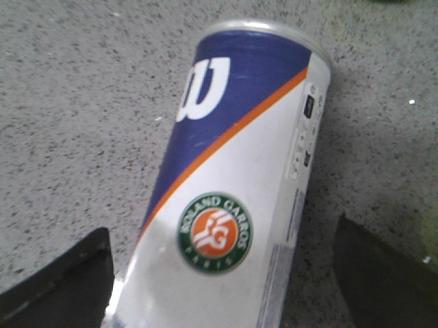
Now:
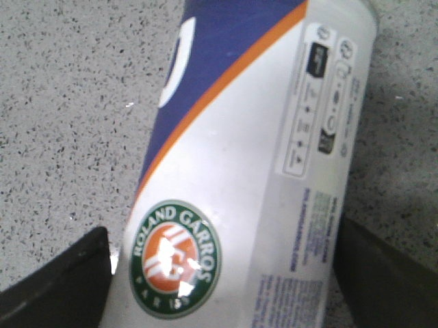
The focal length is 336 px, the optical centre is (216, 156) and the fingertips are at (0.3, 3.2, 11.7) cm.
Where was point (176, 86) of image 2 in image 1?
[214, 107]
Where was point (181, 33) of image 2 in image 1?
[212, 66]
